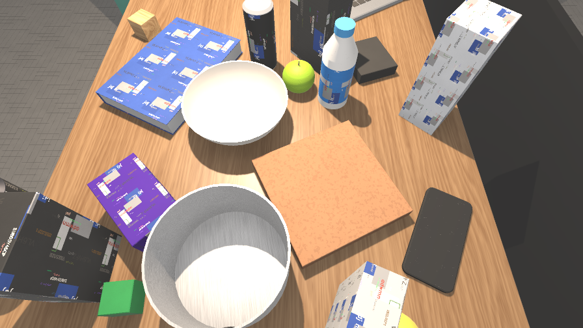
what depth is the box at (373, 61) at
Use meters.
about 0.584m
From the camera's viewpoint, is the bowl at (234, 102) closer in than pixel (66, 250)?
no
camera to the cube at (144, 25) distance pls
Use meters.
about 0.622m
I want to know how far the can at (260, 31) is from the camera. Use meters.
about 0.517m
How far off is pixel (347, 136) from whoever took this picture, in meters?
about 0.501m
What's the length of the vector from the can at (260, 31) to the cube at (144, 25), in meters?
about 0.283m
I'm wondering how far the box at (373, 61) is from pixel (38, 69). Use meters.
about 1.783m
